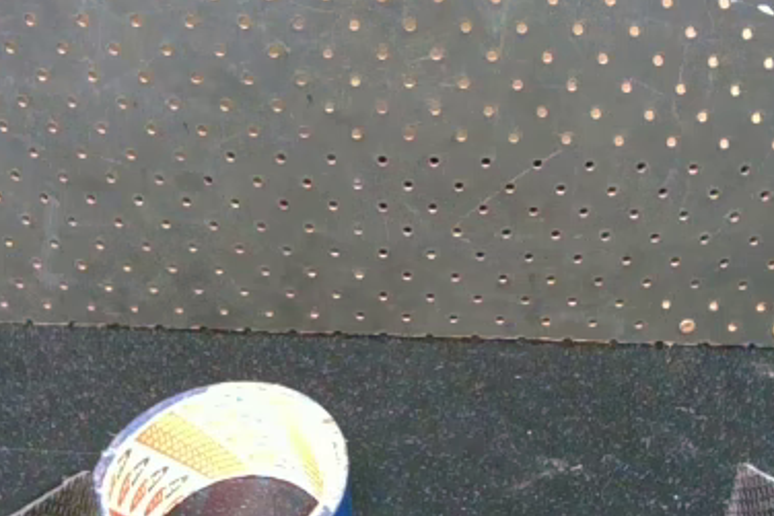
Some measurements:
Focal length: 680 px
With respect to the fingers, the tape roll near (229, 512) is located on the left.
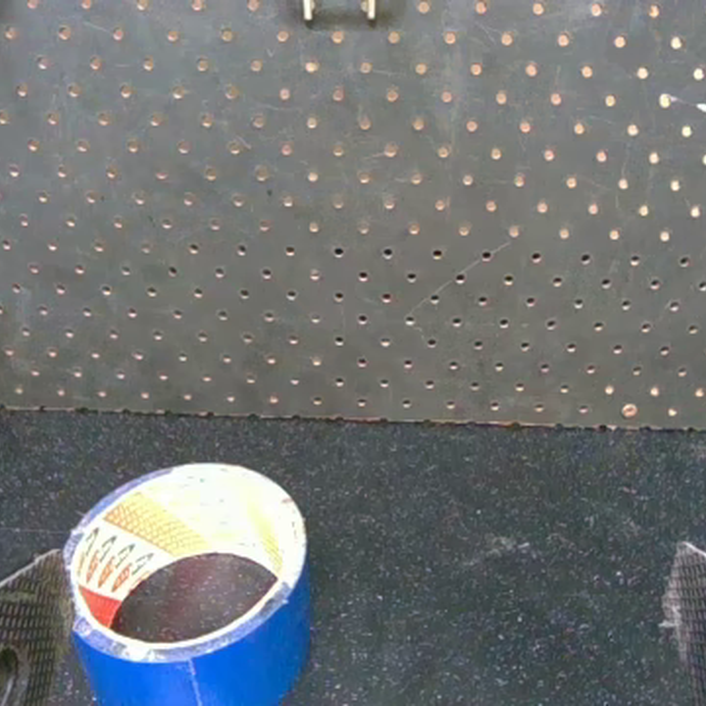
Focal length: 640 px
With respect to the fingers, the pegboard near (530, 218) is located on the right.
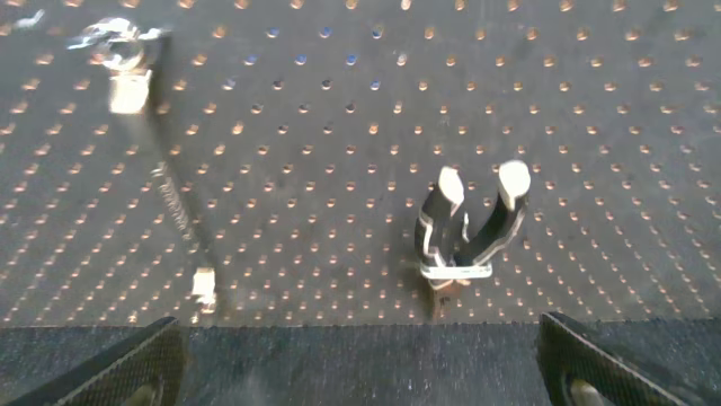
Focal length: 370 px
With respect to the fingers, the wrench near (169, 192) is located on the left.
